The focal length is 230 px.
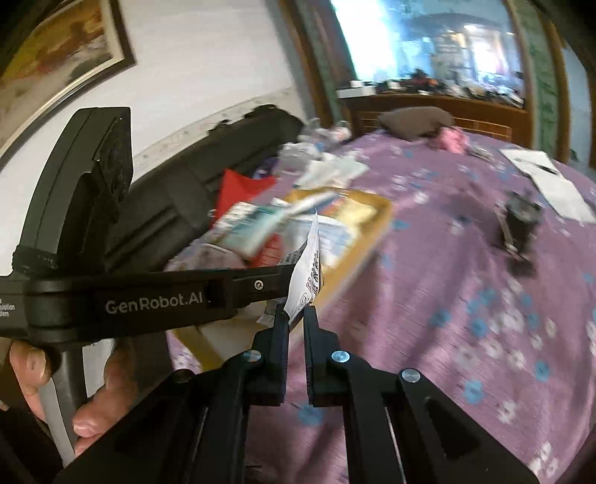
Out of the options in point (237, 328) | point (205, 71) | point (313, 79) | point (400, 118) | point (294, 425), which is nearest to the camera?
point (294, 425)

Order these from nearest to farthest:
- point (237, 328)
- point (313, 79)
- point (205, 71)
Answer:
point (237, 328), point (205, 71), point (313, 79)

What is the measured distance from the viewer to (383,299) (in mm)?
215

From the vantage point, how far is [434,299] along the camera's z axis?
196mm

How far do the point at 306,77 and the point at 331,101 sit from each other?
0.27m

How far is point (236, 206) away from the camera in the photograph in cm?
41.1

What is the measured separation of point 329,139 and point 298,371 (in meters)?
1.22

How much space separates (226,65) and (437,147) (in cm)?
141.5

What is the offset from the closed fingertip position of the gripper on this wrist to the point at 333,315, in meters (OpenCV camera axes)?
(0.037, 0.026, 0.090)

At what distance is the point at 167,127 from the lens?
3.417ft

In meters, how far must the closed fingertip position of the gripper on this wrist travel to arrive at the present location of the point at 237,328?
0.09

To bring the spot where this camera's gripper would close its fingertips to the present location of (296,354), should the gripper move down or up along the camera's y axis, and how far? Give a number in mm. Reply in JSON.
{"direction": "down", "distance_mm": 55}

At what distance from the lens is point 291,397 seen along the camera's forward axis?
156 millimetres

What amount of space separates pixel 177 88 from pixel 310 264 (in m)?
1.47

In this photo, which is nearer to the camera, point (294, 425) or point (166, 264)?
point (294, 425)

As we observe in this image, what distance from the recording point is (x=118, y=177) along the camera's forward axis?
0.09 meters

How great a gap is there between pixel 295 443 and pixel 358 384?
0.393 feet

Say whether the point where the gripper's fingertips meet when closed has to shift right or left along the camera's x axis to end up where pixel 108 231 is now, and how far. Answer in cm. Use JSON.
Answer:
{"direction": "left", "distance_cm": 10.2}

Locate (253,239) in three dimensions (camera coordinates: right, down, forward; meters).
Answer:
(-0.044, -0.013, 0.238)

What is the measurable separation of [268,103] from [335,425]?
1.76m

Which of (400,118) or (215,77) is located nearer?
(400,118)

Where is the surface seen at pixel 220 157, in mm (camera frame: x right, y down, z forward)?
(-411, -517, 1140)

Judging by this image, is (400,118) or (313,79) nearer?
(400,118)

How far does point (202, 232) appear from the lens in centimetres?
106.4

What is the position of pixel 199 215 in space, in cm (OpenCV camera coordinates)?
(-47.5, -18.3, 106.1)

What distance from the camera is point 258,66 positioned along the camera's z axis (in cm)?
123.1

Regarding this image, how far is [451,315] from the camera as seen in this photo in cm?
17.6
